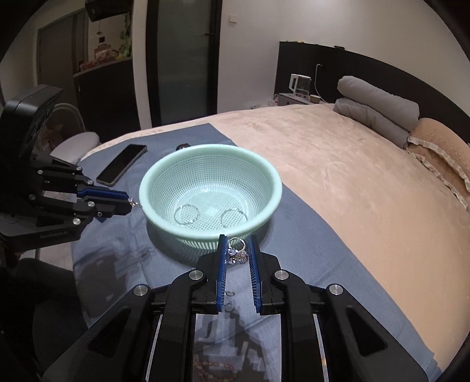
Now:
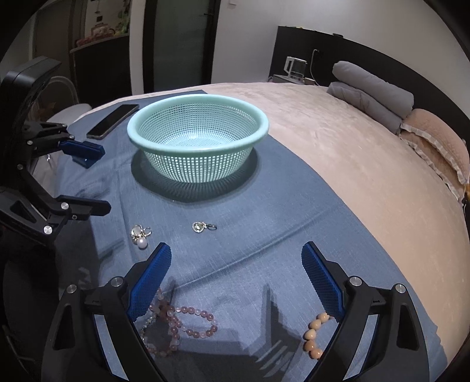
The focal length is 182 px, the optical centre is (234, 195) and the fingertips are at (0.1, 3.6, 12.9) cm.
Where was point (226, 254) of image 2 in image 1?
[244, 318]
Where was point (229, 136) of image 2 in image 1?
[243, 190]
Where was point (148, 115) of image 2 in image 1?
[158, 174]
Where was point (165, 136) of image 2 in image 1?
[177, 191]
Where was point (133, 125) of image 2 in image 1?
[144, 191]
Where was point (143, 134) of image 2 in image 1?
[155, 196]
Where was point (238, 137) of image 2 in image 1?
[252, 193]
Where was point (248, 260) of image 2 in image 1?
[263, 322]
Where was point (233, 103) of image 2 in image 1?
[244, 156]
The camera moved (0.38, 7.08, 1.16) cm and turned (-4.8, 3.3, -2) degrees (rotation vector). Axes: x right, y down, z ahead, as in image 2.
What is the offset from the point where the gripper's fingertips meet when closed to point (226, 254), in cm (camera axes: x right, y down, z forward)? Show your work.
In image 1: (244, 318)
Lens distortion: too large to triangulate
Estimated depth ≈ 18.3 cm
Right of the camera ≈ -0.8 cm
Down from the camera ≈ 6.2 cm
Offset = (right, down, depth) - fingertips = (-0.8, 6.2, 18.3) - (0.1, 3.6, 12.9) = (-0.9, 2.6, 5.4) cm
Between the fingers? no
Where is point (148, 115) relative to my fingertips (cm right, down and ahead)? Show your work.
In image 1: (158, 174)
Lens distortion: too large to triangulate
Estimated depth ≈ 25.6 cm
Right of the camera ≈ -14.4 cm
Down from the camera ≈ -13.3 cm
Offset = (right, down, depth) - fingertips = (-14.4, -13.3, 25.6) - (0.1, 3.6, 12.9) = (-14.5, -16.9, 12.7) cm
Between the fingers? no
